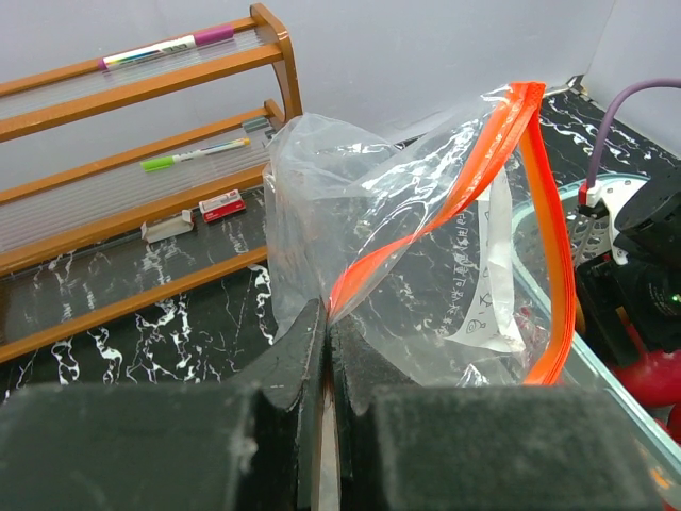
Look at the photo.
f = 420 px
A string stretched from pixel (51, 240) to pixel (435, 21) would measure 0.64 m.
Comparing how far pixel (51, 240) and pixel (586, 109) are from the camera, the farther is pixel (586, 109).
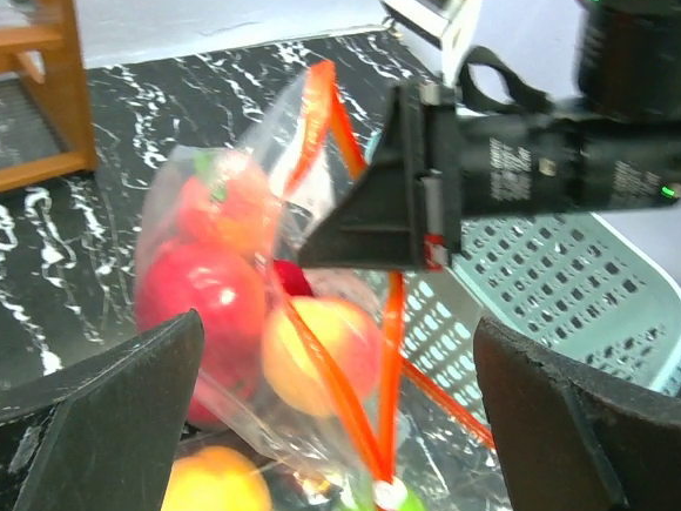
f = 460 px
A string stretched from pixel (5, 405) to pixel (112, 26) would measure 0.64 m.
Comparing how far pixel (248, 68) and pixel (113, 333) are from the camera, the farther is pixel (248, 68).
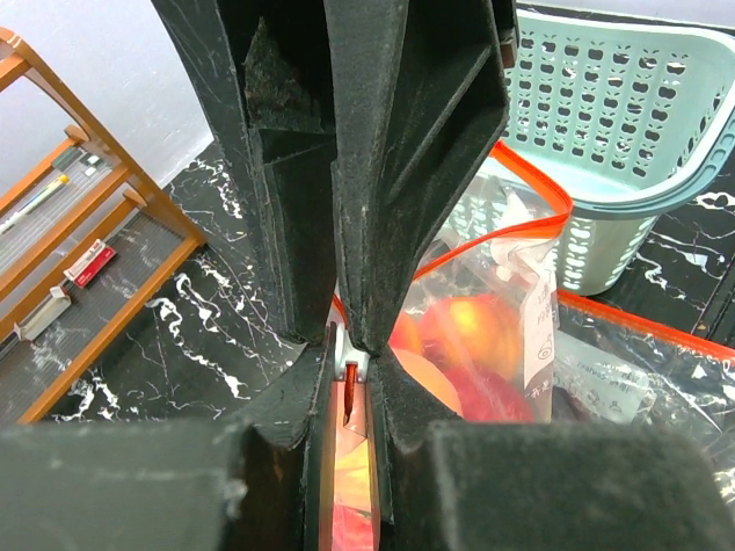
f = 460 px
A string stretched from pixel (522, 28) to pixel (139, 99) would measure 0.53 m.
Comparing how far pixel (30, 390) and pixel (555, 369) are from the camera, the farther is pixel (30, 390).
